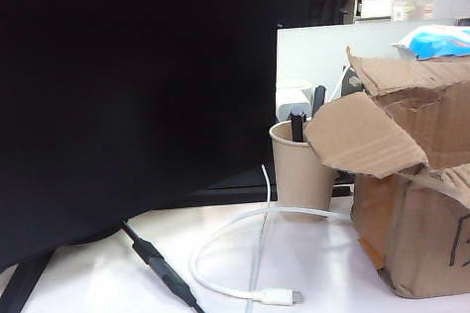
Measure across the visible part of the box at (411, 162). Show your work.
Physical size ≈ 20.2 cm
Opposite edges: (411, 60), (411, 296)
Size in the image = 296 − 60 = 236 px
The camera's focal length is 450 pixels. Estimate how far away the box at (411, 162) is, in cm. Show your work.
Depth = focal length × physical size ÷ size in the image = 450 × 20.2 ÷ 236 = 38.5 cm
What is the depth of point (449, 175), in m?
0.274
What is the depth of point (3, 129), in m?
0.310
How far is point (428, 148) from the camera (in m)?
0.395
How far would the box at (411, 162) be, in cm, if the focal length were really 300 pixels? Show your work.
Depth = focal length × physical size ÷ size in the image = 300 × 20.2 ÷ 236 = 25.7 cm
